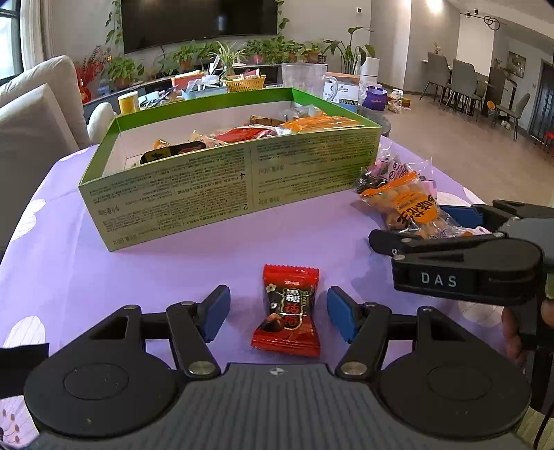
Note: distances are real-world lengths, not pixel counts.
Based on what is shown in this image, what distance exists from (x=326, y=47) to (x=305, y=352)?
10.809 feet

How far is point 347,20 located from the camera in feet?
7.72

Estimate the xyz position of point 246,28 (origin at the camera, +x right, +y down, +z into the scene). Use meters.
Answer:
(-0.309, -2.064, 2.009)

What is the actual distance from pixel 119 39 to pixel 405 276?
8.918 feet

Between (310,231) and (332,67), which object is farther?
(332,67)

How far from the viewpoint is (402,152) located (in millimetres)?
344

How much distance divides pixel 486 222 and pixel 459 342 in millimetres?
154

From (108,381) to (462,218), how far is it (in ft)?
0.80

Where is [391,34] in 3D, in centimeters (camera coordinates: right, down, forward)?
(184.7, -319.9, 295.5)

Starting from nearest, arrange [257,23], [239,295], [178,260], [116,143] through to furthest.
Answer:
[239,295]
[178,260]
[116,143]
[257,23]

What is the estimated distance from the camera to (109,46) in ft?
4.98

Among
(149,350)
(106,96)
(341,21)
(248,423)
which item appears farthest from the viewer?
(341,21)

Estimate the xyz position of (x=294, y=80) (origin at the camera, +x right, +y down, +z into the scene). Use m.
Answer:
(0.033, -0.285, 0.423)

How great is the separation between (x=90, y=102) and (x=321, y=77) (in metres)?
2.27

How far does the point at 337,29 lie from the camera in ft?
7.82

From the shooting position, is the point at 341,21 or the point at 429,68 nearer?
the point at 341,21

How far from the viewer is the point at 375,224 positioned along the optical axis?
21.7cm

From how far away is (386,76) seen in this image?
3.50 m

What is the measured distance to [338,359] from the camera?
0.428ft

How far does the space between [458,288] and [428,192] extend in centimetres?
13.1

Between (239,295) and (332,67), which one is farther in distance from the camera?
(332,67)

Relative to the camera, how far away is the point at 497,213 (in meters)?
0.14

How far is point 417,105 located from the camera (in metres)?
2.98
